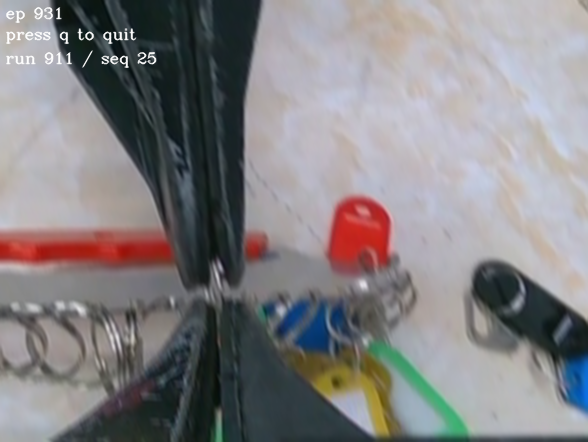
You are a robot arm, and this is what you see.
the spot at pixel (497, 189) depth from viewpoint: 30 cm
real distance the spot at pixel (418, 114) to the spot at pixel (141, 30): 20 cm
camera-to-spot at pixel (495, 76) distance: 34 cm
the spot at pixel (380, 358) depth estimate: 25 cm
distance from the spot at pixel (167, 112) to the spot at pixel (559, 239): 20 cm
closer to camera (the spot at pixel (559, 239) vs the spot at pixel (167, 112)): The spot at pixel (167, 112)
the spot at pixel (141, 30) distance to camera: 13 cm
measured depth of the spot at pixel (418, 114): 31 cm
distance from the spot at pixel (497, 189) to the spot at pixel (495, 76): 7 cm
